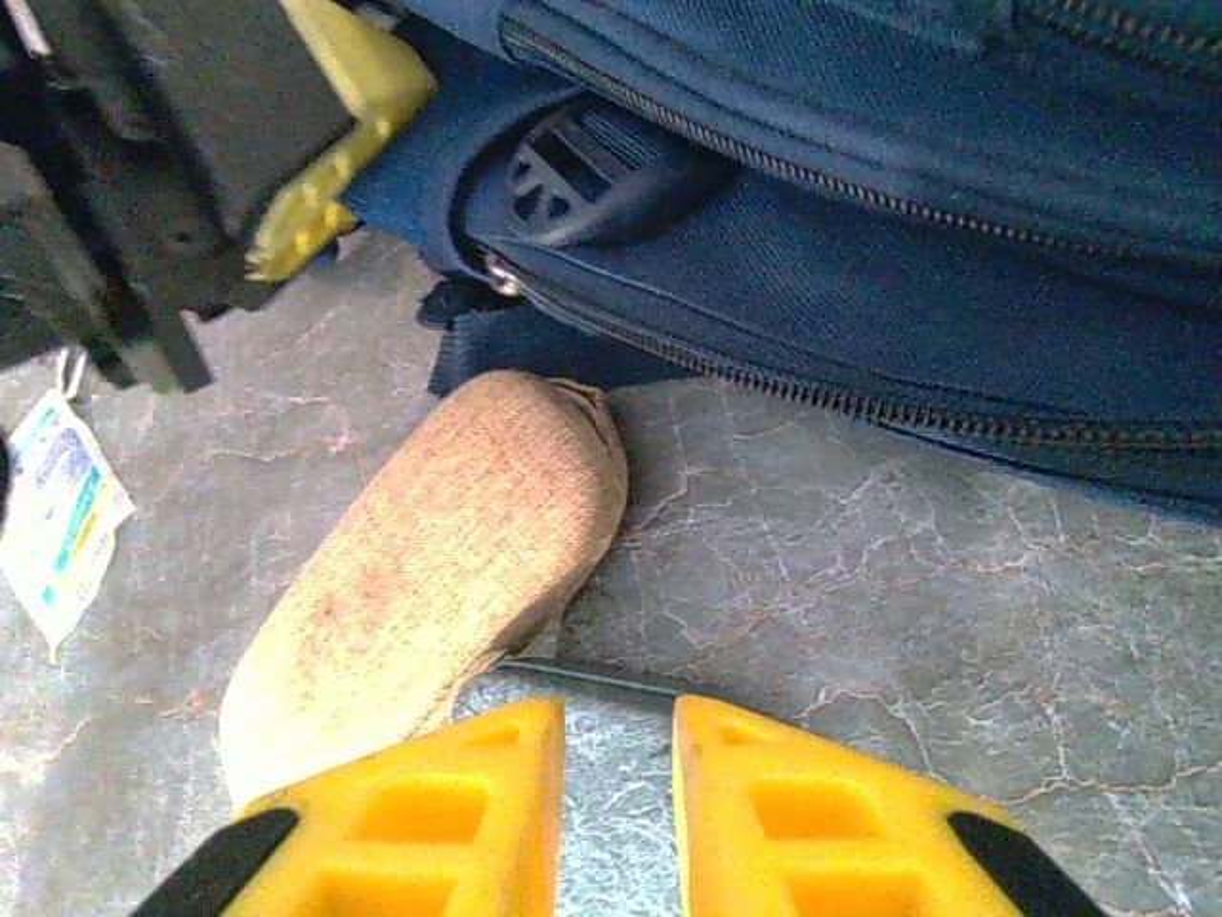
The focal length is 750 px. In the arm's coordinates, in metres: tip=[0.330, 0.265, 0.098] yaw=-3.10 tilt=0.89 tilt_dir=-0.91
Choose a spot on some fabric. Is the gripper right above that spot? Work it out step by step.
Fabric: at (485, 524)
Where the gripper would land: (841, 692)
Gap right in the picture ≈ -0.066 m
Gap up in the picture ≈ 0.036 m
Picture right, in the arm's axes = (cos(yaw), sin(yaw)) = (cos(-3.10), sin(-3.10)) = (-0.999, -0.042)
Picture up, in the arm's axes = (-sin(yaw), cos(yaw)) = (0.042, -0.999)
Move = gap right × picture right + gap up × picture up = -0.066 × (-0.999, -0.042) + 0.036 × (0.042, -0.999) = (0.067, -0.033) m
New position = tip + move = (0.330, 0.265) + (0.067, -0.033) = (0.397, 0.232) m
Distance to move = √(0.067² + (-0.033)²) = 0.075 m
Lined up (within 0.02 m)? 0.075 ≥ 0.02, so no
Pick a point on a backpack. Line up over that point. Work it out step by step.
Backpack: at (927, 220)
Where the gripper would land: (841, 692)
Gap right in the picture ≈ 0.040 m
Gap up in the picture ≈ 0.063 m
Picture right, in the arm's axes = (cos(yaw), sin(yaw)) = (cos(-3.10), sin(-3.10)) = (-0.999, -0.042)
Picture up, in the arm's axes = (-sin(yaw), cos(yaw)) = (0.042, -0.999)
Move = gap right × picture right + gap up × picture up = 0.040 × (-0.999, -0.042) + 0.063 × (0.042, -0.999) = (-0.037, -0.065) m
New position = tip + move = (0.330, 0.265) + (-0.037, -0.065) = (0.293, 0.200) m
Distance to move = √((-0.037)² + (-0.065)²) = 0.075 m
Already lined up (within 0.02 m)? 0.075 ≥ 0.02, so no
